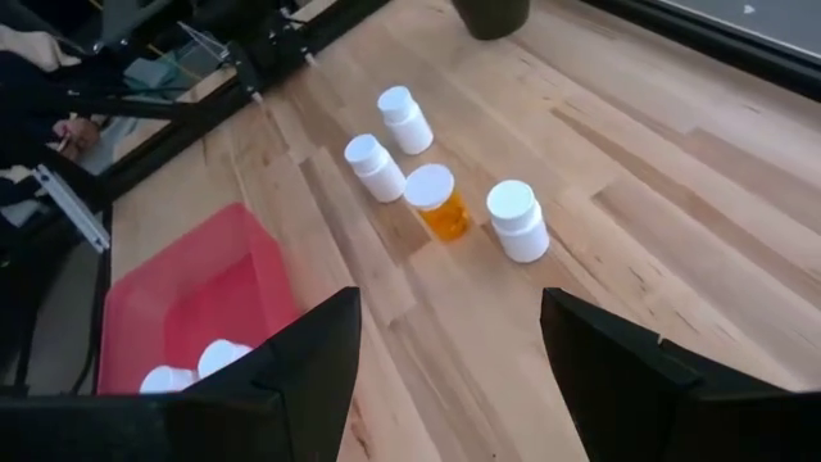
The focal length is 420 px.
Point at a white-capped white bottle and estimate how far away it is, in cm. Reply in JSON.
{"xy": [515, 207], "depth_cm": 30.8}
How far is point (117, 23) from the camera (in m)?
1.031
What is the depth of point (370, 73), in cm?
60.0
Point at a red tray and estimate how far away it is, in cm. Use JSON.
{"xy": [207, 294], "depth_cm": 49.1}
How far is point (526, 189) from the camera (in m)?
0.312
